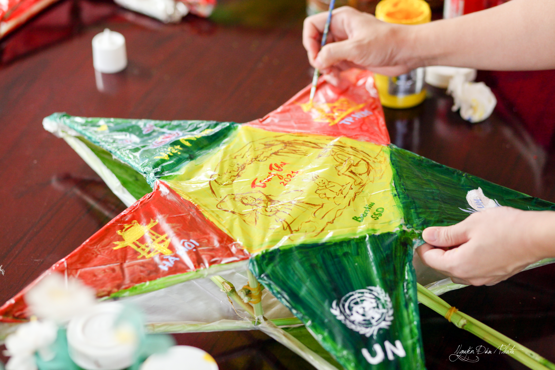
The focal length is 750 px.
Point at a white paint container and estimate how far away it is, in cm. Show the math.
Pixel: (109, 52)
Endpoints: (107, 28), (110, 72)
Span in the image = √((110 - 107)² + (72 - 28)²) = 44 px
Actual span ≈ 5.4 cm
Distance = focal length · actual span / span in the image = 750 · 5.4 / 44 = 92.0 cm
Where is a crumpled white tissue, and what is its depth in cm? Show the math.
Pixel: (472, 98)
Endpoints: (450, 80), (490, 115)
Span in the image = √((490 - 450)² + (115 - 80)²) = 53 px
Actual span ≈ 6.1 cm
Distance = focal length · actual span / span in the image = 750 · 6.1 / 53 = 86.3 cm
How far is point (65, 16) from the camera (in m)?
1.029
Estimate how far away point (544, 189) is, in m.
0.772
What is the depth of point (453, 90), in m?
0.887
